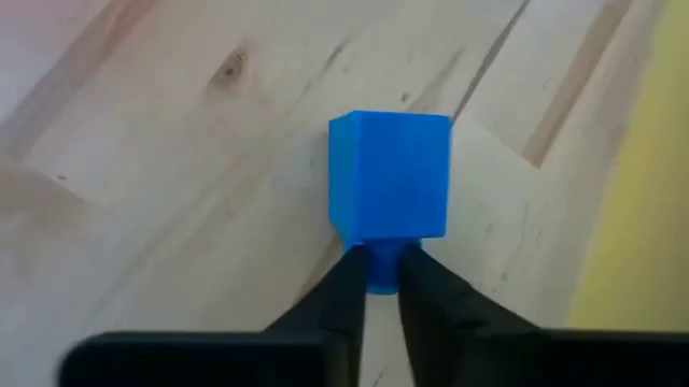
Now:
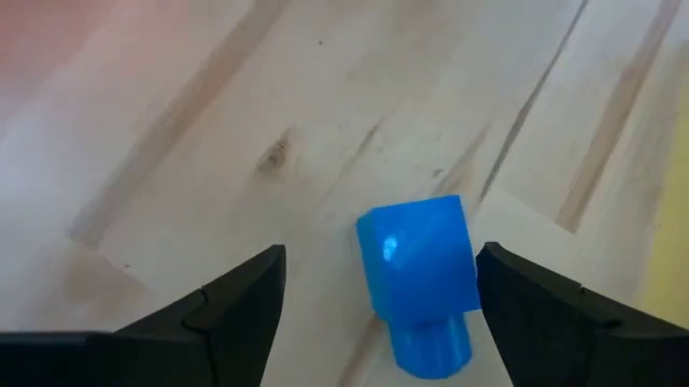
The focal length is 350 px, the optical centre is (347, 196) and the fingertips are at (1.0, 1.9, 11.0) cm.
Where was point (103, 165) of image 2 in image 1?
[30, 67]
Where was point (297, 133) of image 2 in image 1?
[255, 46]
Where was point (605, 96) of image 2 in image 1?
[584, 29]
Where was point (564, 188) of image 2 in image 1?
[533, 122]
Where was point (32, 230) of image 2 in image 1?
out of view
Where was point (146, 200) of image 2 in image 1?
[83, 109]
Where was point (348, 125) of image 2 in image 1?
[311, 41]
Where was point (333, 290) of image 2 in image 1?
[292, 209]
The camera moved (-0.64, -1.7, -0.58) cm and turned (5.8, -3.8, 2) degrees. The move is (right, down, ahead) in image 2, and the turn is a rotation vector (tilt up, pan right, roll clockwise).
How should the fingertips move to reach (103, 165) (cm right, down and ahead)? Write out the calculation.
Match in image 1: (30, 67)
Lens distortion: small
Without the rotation = (30, 67) rotated by (-5.8, 3.8, -2) degrees = (75, 121)
Parallax in y = 121 - 165 = -44 px
Pixels from centre = 121 - 196 = -75 px
Depth = (focal length * move down - pixels from centre * move ahead) / parallax = (350 * (-1.7) - (-75) * (-0.58)) / (-44) = (-595 - 43.5) / (-44) = -638.5 / (-44) = 14.5 cm
Right of the camera = (x - centre x) * depth / focal length = (103 - 347) * 14.5 / 350 = -10.1 cm
Down from the camera = (y - centre y) * depth / focal length = (165 - 196) * 14.5 / 350 = -1.3 cm
From the fingertips = (right, down, depth) - fingertips = (-10.1, -1.3, 14.5) - (1.0, 1.9, 11.0) = (-11.1, -3.2, 3.5) cm
Would the fingertips close on that exact spot? no
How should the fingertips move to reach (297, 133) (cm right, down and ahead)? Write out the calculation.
Match in image 1: (255, 46)
Lens distortion: small
Without the rotation = (255, 46) rotated by (-5.8, 3.8, -2) degrees = (278, 91)
Parallax in y = 91 - 133 = -42 px
Pixels from centre = 91 - 196 = -105 px
Depth = (focal length * move down - pixels from centre * move ahead) / parallax = (350 * (-1.7) - (-105) * (-0.58)) / (-42) = (-595 - 60.9) / (-42) = -655.9 / (-42) = 15.6 cm
Right of the camera = (x - centre x) * depth / focal length = (297 - 347) * 15.6 / 350 = -2.2 cm
Down from the camera = (y - centre y) * depth / focal length = (133 - 196) * 15.6 / 350 = -2.8 cm
From the fingertips = (right, down, depth) - fingertips = (-2.2, -2.8, 15.6) - (1.0, 1.9, 11.0) = (-3.2, -4.7, 4.6) cm
Would the fingertips close on that exact spot? no
